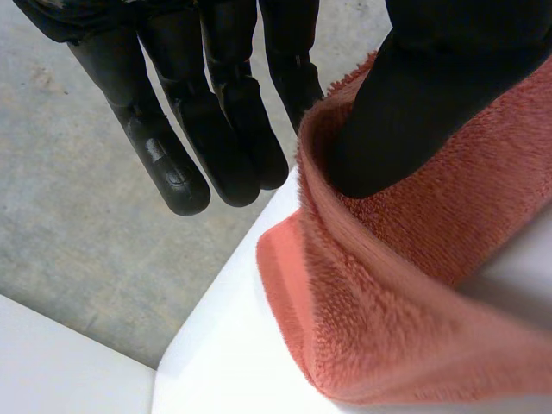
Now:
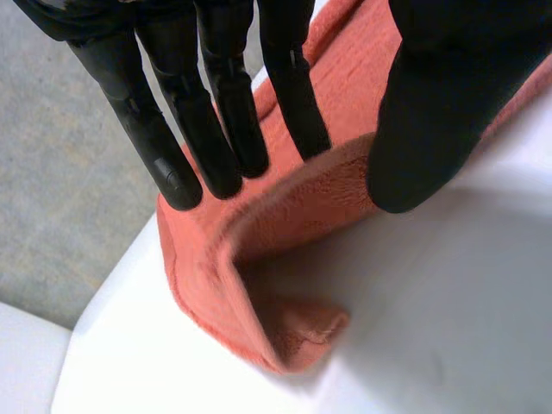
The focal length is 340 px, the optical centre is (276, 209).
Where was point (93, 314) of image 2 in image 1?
[176, 357]
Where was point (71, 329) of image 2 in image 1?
[154, 368]
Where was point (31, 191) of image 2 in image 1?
[123, 240]
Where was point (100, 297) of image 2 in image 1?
[181, 339]
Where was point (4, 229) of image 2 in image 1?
[101, 275]
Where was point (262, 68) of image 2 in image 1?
hidden
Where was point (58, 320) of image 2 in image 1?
[143, 359]
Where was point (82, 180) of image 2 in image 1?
[166, 228]
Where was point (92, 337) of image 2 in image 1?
[179, 384]
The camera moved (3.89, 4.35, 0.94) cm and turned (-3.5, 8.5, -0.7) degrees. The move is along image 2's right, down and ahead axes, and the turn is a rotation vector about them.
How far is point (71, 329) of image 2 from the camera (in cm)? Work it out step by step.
In image 1: (154, 368)
Lens distortion: small
With the camera's turn undone = (154, 368) rotated by (3.5, -8.5, 0.7) degrees = (96, 351)
Shift in x = 96 - 71 = 25 px
Pixels from centre = 96 - 276 = -180 px
Depth = (focal length × move right - pixels from centre × move ahead) / shift = (340 × 3.89 - (-180) × 0.94) / 25 = (1322.6 - (-169.2)) / 25 = 1491.8 / 25 = 59.7 cm
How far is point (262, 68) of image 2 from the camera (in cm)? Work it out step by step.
In image 1: hidden, so can't triangulate
Depth ≈ 62.8 cm
